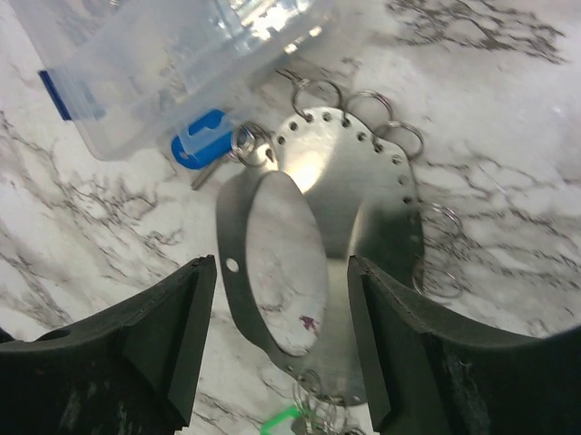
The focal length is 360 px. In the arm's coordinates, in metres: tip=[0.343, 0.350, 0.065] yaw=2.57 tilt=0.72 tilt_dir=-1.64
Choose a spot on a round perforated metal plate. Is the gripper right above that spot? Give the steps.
Round perforated metal plate: at (358, 189)
Where the gripper would land: (317, 235)
Error right in the picture ≈ 0.022 m
Error up in the picture ≈ 0.026 m
Picture right, in the arm's axes = (cos(yaw), sin(yaw)) = (cos(2.57), sin(2.57)) = (-0.841, 0.541)
Picture up, in the arm's axes = (-sin(yaw), cos(yaw)) = (-0.541, -0.841)
Move = error right * picture right + error up * picture up = 0.022 * (-0.841, 0.541) + 0.026 * (-0.541, -0.841) = (-0.033, -0.010) m
Goal = tip + move = (0.343, 0.350) + (-0.033, -0.010) = (0.310, 0.340) m
Length of the move = sqrt((-0.033)^2 + (-0.010)^2) = 0.034 m
Lined up (within 0.02 m)? 0.034 >= 0.02, so no
